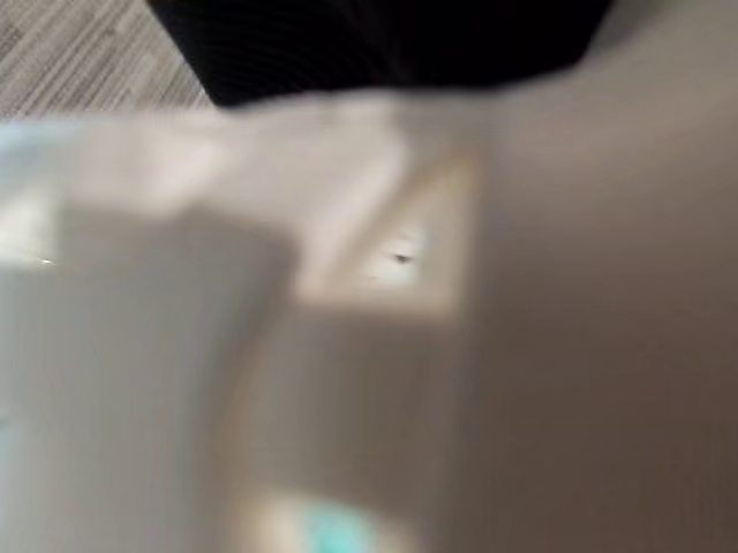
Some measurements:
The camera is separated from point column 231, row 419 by 13.7 cm.
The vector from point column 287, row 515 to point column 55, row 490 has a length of 8.8 cm.
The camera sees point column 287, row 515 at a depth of 12.6 cm.
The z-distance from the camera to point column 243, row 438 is 13.4 cm.
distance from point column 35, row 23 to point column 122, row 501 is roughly 85.6 cm
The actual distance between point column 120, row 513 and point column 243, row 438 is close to 4.7 cm.
